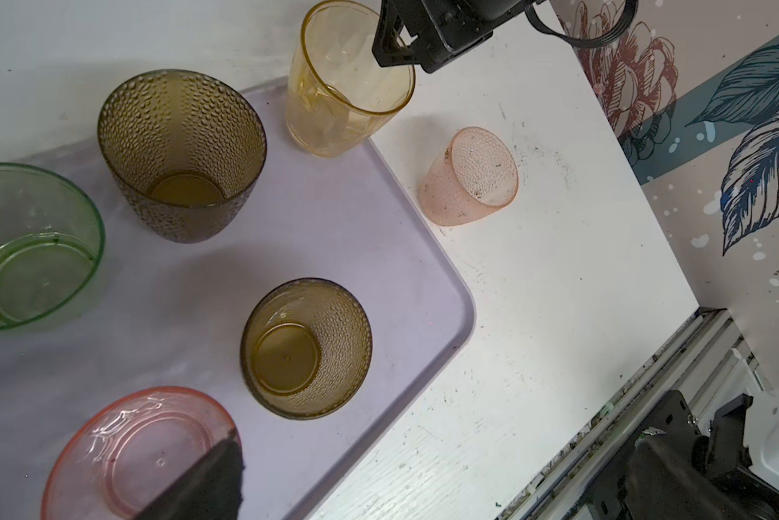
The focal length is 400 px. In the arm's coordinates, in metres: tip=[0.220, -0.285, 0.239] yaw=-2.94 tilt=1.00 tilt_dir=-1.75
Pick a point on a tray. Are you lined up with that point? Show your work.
Tray: at (5, 392)
Where the gripper would land if lowered vertically: (263, 438)
Gap right in the picture ~ -0.136 m
Gap up in the picture ~ 0.023 m
Picture right, in the arm's axes = (cos(yaw), sin(yaw)) = (cos(-2.94), sin(-2.94)) = (-0.980, -0.200)
Picture up, in the arm's axes = (-sin(yaw), cos(yaw)) = (0.200, -0.980)
Move = gap right * picture right + gap up * picture up = -0.136 * (-0.980, -0.200) + 0.023 * (0.200, -0.980) = (0.138, 0.005) m
Goal = tip + move = (0.220, -0.285) + (0.138, 0.005) = (0.358, -0.280) m
Distance to move = sqrt(0.138**2 + 0.005**2) = 0.138 m
Lined up (within 0.02 m)? 0.138 >= 0.02, so no
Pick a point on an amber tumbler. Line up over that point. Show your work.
Amber tumbler: at (181, 128)
Where the gripper would land if lowered vertically: (263, 438)
Gap right in the picture ~ -0.086 m
Gap up in the picture ~ 0.170 m
Picture right, in the arm's axes = (cos(yaw), sin(yaw)) = (cos(-2.94), sin(-2.94)) = (-0.980, -0.200)
Picture up, in the arm's axes = (-sin(yaw), cos(yaw)) = (0.200, -0.980)
Move = gap right * picture right + gap up * picture up = -0.086 * (-0.980, -0.200) + 0.170 * (0.200, -0.980) = (0.118, -0.149) m
Goal = tip + move = (0.220, -0.285) + (0.118, -0.149) = (0.338, -0.434) m
Distance to move = sqrt(0.118**2 + (-0.149)**2) = 0.190 m
Lined up before the move (within 0.02 m)? 0.190 >= 0.02, so no
